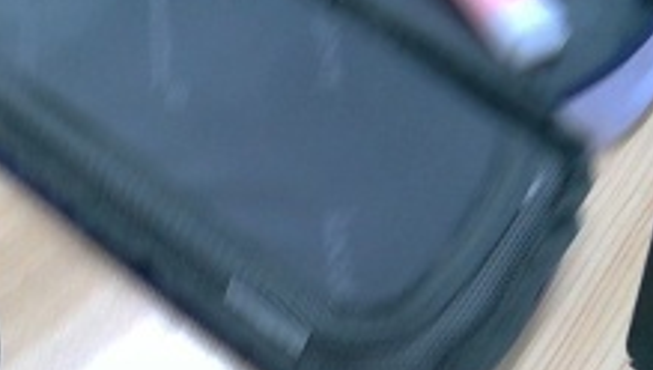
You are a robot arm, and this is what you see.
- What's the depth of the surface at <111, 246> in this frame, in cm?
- Approx. 17.9 centimeters
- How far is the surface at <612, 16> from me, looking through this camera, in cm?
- Approx. 25.9 centimeters
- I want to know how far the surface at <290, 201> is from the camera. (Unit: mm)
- Approx. 175 millimeters
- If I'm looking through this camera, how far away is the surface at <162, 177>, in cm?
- Approx. 17.6 centimeters
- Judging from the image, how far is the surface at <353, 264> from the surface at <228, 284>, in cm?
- Approx. 3.3 centimeters
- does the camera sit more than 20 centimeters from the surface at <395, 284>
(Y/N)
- N
